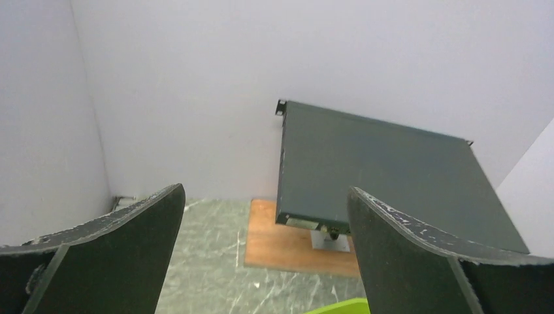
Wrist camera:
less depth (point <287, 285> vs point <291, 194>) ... Point <291, 194>
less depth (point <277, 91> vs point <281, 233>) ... Point <277, 91>
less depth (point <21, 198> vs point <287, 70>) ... Point <21, 198>
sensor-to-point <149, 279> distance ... 109mm
